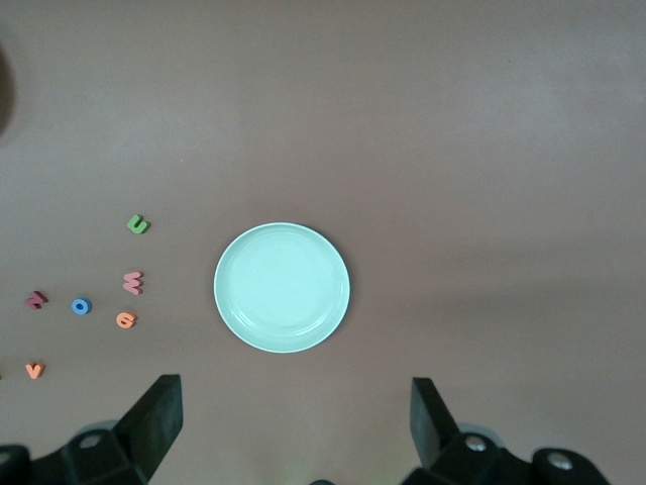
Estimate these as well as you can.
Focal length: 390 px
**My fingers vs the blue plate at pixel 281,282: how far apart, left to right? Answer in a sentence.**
I need to move sideways to line up with the blue plate at pixel 281,282, and the move is 5.2 cm to the left.

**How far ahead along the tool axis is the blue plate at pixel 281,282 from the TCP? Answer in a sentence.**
Along the tool axis, the blue plate at pixel 281,282 sits beyond the tool tip by 42.5 cm.

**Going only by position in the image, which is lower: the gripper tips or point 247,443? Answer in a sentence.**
Point 247,443 is lower in the image.

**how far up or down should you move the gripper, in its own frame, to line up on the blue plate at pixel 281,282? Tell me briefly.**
You'd move 4.7 cm down.

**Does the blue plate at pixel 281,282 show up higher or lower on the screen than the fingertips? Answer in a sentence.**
The blue plate at pixel 281,282 is higher in the shot.

